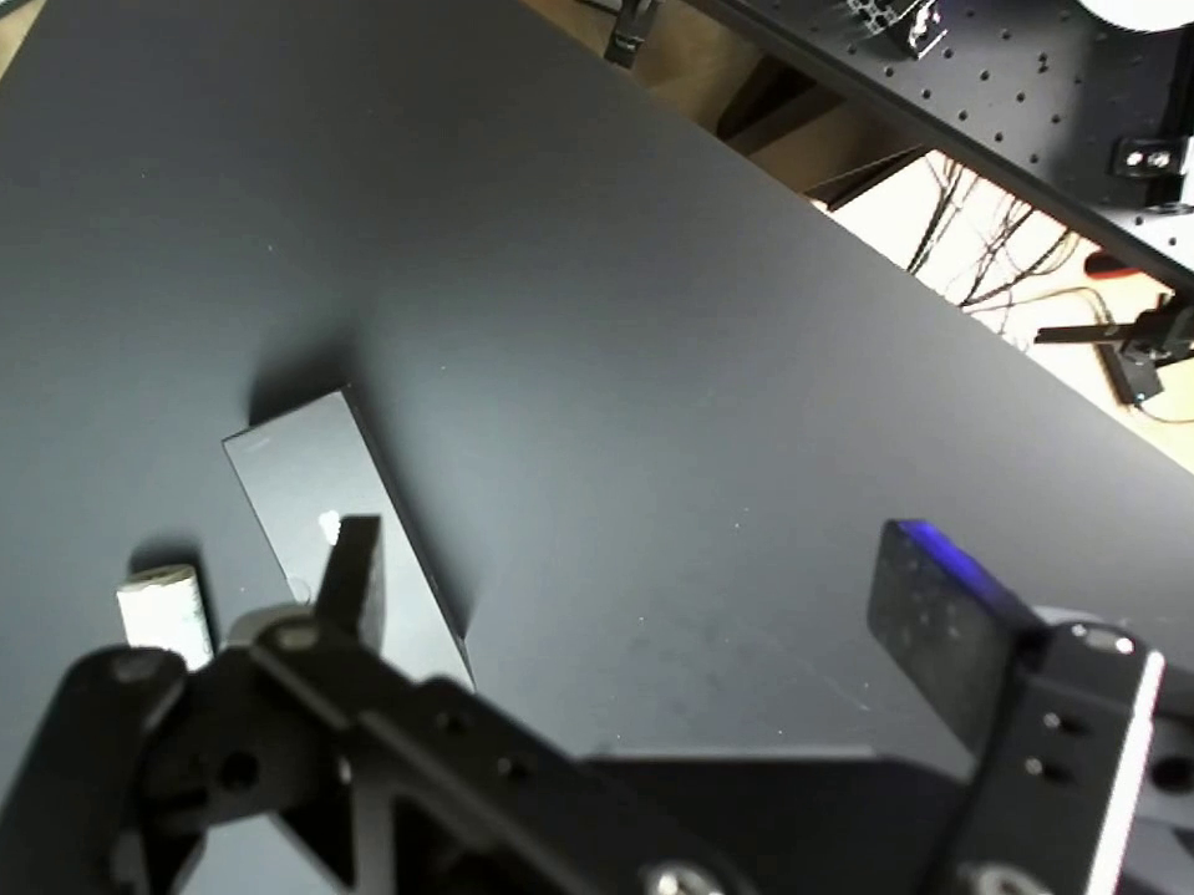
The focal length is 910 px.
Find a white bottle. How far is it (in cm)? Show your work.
Position in the image: (164, 611)
Edge pixels: (124, 630), (204, 611)
Size in the image = √((204 − 124)² + (630 − 611)²) = 82 px
True size ≈ 5.0 cm
Depth = focal length × true size ÷ size in the image = 910 × 5.0 ÷ 82 = 55.5 cm
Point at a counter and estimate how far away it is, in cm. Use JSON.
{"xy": [658, 371], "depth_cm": 64.0}
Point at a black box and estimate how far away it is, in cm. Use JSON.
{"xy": [315, 472], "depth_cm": 52.9}
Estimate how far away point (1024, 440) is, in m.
0.662
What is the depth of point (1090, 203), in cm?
63.6
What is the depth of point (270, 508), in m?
0.529
